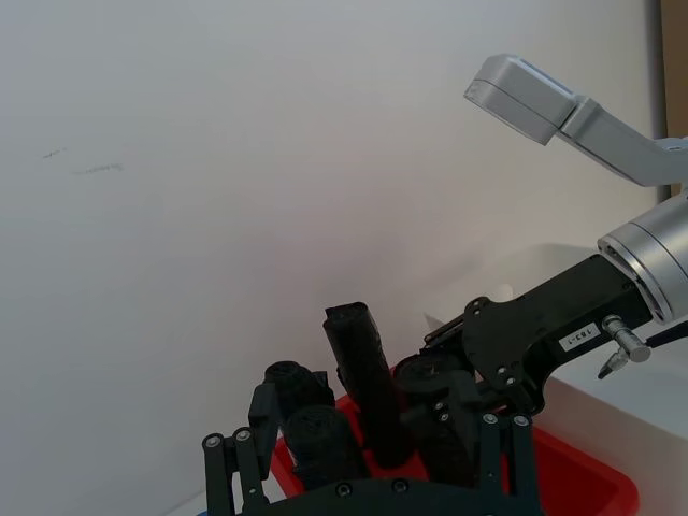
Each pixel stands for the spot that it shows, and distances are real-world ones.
Based on this photo, what's the distance between the spot at pixel 444,211 and the spot at pixel 216,27?

About 34.3 cm.

Any idea how far the spot at pixel 533,316 is from the spot at pixel 151,259?

About 34.1 cm.

Camera distance of the spot at pixel 444,211?

About 56.5 cm.

So how far away from us is the spot at pixel 313,377 in this picture?

About 33.4 cm.

